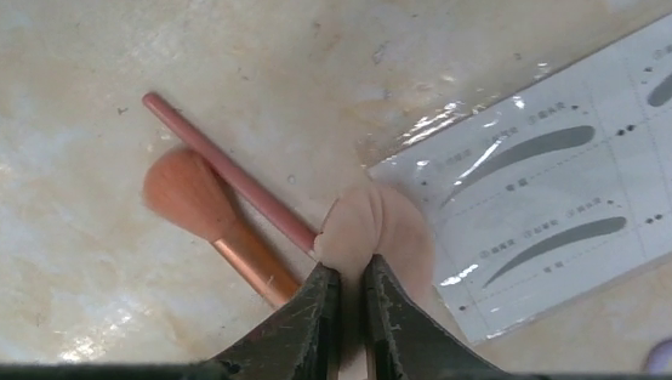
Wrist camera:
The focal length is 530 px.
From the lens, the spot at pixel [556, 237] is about 172 mm away.
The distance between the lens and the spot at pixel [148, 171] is 158 mm.
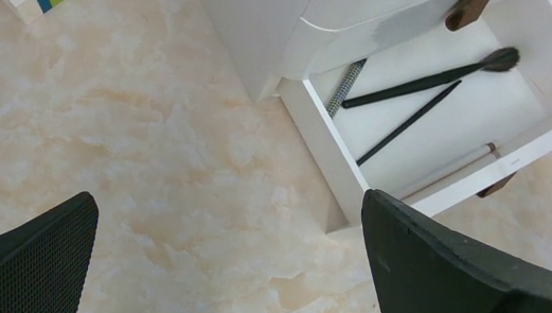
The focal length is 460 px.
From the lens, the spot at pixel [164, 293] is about 359 mm away.
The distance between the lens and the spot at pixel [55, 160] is 364 mm.
